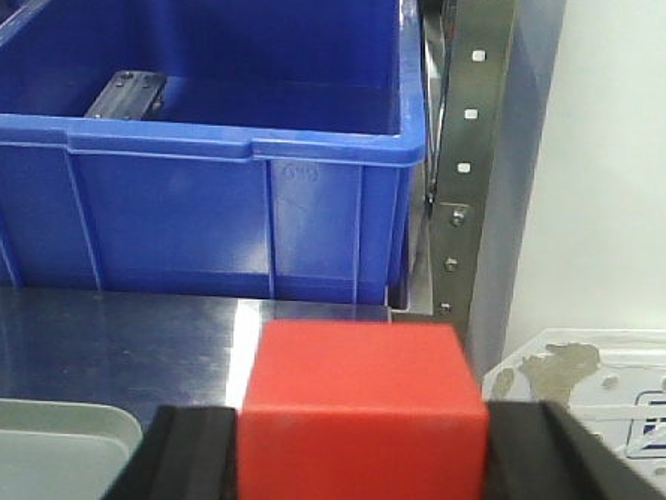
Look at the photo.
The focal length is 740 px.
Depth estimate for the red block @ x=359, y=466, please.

From the lens, the red block @ x=359, y=466 is about 0.10 m away.

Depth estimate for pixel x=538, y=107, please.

From the lens, pixel x=538, y=107 is about 0.68 m away.

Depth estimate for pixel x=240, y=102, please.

From the lens, pixel x=240, y=102 is about 0.86 m away.

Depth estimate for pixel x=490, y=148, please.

From the lens, pixel x=490, y=148 is about 0.63 m away.

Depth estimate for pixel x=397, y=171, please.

From the lens, pixel x=397, y=171 is about 0.47 m away.

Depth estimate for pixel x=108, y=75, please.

From the lens, pixel x=108, y=75 is about 0.80 m away.

